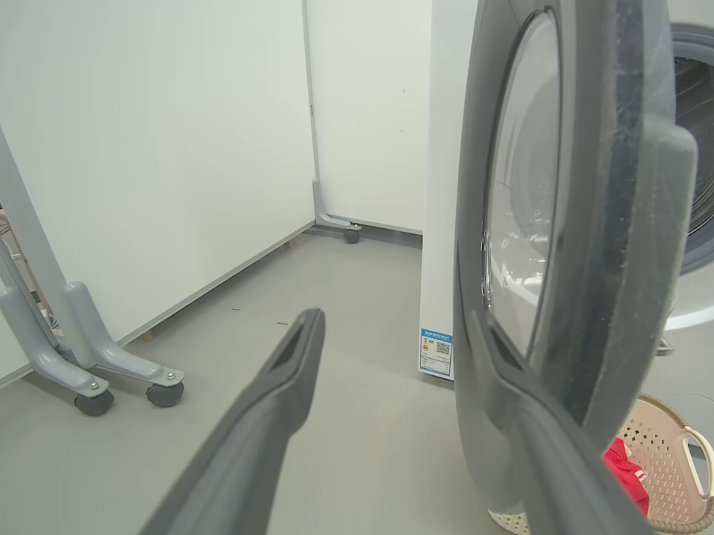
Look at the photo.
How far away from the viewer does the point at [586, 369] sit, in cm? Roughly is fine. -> About 11 centimetres
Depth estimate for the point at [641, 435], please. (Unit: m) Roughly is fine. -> About 0.49 metres
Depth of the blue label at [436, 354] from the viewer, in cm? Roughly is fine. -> About 69 centimetres
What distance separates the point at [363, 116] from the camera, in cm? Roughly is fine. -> About 123 centimetres
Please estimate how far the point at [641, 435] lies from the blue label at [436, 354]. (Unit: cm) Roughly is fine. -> About 36 centimetres
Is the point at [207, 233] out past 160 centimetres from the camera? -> No
